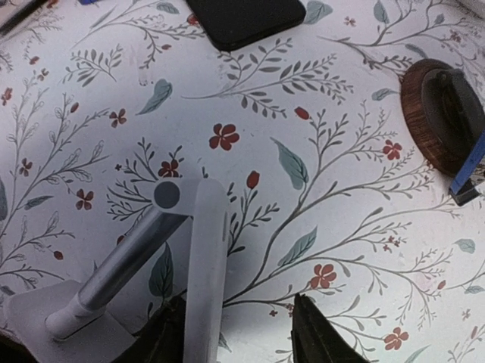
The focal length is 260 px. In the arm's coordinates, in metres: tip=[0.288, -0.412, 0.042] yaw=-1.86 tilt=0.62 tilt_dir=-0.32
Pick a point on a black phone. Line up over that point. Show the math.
Black phone: pixel (233, 24)
Going straight down, the gripper lands at: (239, 286)
Offset right in the image ≈ -0.005 m
Offset up in the image ≈ 0.159 m
Image right, in the arm's axes = (cos(yaw), sin(yaw)) = (cos(-1.86), sin(-1.86)) = (-0.285, -0.958)
Image up, in the arm's axes = (-sin(yaw), cos(yaw)) = (0.958, -0.285)
Move = offset right × image right + offset up × image up = -0.005 × (-0.285, -0.958) + 0.159 × (0.958, -0.285) = (0.154, -0.041) m
Target = tip + move = (0.288, -0.412) + (0.154, -0.041) = (0.442, -0.453) m
Distance to move = √(0.154² + (-0.041)²) = 0.159 m
Lined up to begin with (within 0.02 m)? 0.159 ≥ 0.02, so no
